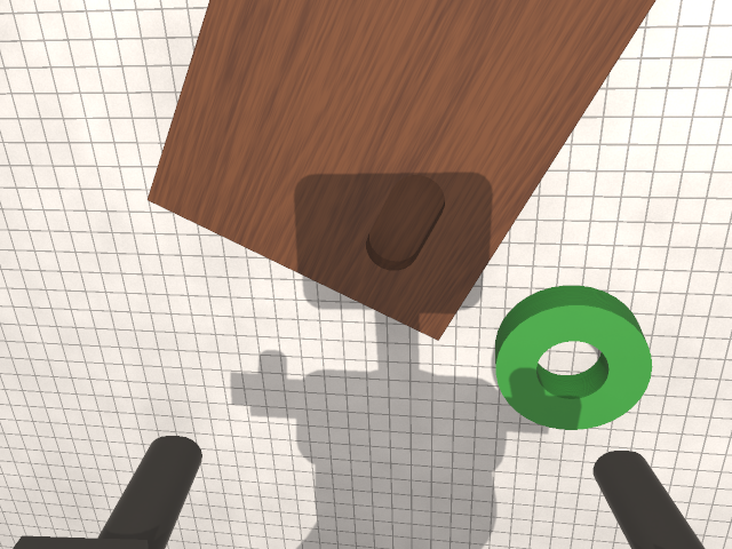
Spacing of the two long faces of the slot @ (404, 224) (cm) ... 2.3
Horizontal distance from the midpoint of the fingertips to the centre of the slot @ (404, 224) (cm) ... 1.2
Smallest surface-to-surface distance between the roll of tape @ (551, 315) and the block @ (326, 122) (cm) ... 2.6
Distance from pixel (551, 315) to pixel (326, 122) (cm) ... 12.8
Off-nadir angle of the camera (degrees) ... 28
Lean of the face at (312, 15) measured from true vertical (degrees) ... 90
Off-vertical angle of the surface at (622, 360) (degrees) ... 90
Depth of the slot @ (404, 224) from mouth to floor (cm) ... 1.0
